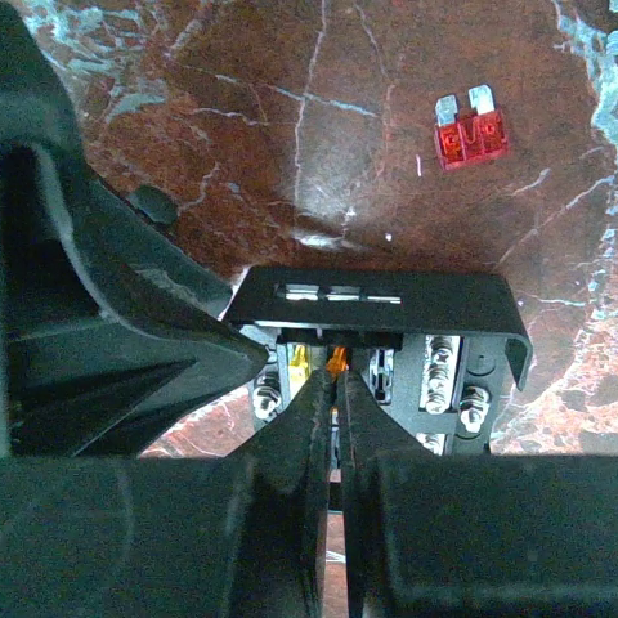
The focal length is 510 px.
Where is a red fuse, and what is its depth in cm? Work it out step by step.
Pixel: (471, 138)
Endpoints: (436, 135), (502, 118)
Size in the image = √((502 - 436)² + (135 - 118)²) = 68 px
Real size ≈ 1.7 cm
Depth = focal length × real size / size in the image = 510 × 1.7 / 68 = 12.8 cm
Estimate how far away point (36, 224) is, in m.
0.063
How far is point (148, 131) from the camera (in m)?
0.146
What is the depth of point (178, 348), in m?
0.117
